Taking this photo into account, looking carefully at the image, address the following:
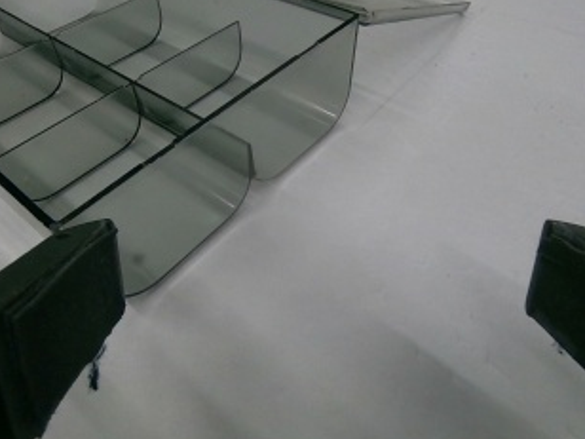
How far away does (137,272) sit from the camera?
0.120 m

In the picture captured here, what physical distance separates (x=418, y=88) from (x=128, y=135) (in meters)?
0.132

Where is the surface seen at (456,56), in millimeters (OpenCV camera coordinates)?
(84, -84, 211)

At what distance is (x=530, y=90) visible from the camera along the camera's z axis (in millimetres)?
192

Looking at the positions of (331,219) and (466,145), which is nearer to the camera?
(331,219)

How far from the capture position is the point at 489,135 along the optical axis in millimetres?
172

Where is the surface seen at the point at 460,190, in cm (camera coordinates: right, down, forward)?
(6.2, -1.1, 15.3)

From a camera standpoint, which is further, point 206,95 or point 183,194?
point 206,95

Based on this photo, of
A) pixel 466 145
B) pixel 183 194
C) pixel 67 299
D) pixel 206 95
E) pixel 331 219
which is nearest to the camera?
pixel 67 299

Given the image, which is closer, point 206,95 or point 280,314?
point 280,314

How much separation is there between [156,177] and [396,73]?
14.2 centimetres

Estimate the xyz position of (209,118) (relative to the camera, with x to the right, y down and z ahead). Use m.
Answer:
(-0.022, -0.027, 0.111)

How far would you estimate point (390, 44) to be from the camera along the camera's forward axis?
218mm

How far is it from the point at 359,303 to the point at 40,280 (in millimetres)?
88

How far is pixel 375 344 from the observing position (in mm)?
117

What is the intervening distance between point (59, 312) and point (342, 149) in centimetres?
12.6

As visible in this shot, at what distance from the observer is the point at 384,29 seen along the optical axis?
0.228 metres

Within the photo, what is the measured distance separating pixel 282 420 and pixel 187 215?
0.206 ft

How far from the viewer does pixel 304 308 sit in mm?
124

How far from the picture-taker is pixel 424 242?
139 millimetres

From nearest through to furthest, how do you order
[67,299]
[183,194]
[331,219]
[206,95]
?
[67,299] → [183,194] → [331,219] → [206,95]

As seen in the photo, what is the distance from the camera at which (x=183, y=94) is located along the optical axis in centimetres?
18.2
